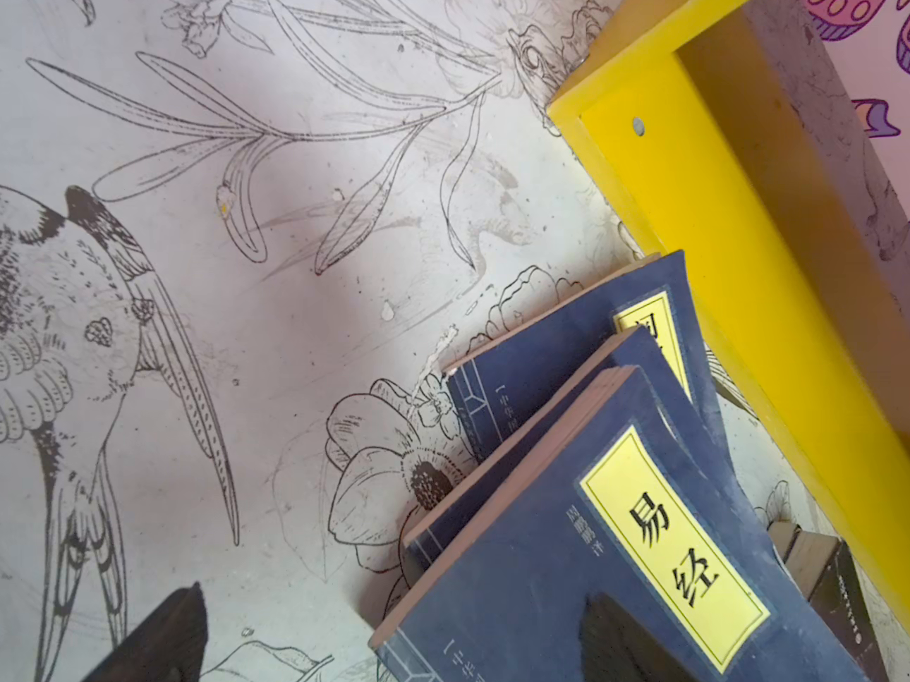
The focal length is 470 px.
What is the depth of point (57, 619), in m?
0.12
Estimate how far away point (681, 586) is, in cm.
18.2
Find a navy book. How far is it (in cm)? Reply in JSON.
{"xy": [607, 515], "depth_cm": 17.6}
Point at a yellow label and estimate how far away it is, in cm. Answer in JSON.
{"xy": [706, 592], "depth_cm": 18.4}
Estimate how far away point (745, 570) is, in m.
0.19
